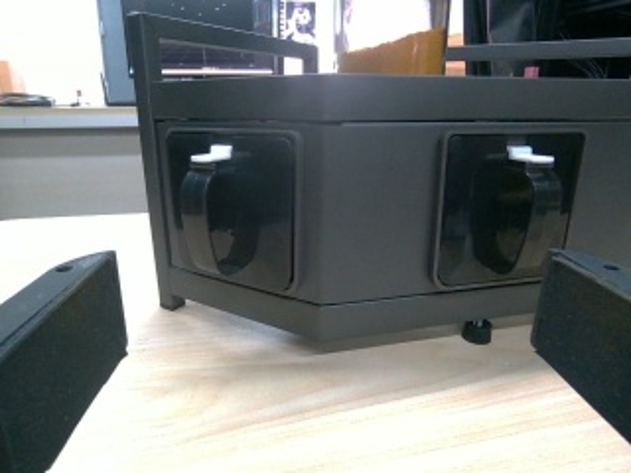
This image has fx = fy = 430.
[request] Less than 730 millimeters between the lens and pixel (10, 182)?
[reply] nope
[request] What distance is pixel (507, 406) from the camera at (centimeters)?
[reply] 20.5 centimeters
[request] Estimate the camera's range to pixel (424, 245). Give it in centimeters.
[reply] 23.3 centimeters
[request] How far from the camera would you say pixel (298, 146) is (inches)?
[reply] 7.9 inches
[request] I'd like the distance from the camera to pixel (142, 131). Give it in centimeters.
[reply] 24.5 centimeters
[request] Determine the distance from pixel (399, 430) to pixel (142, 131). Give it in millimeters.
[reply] 208 millimeters
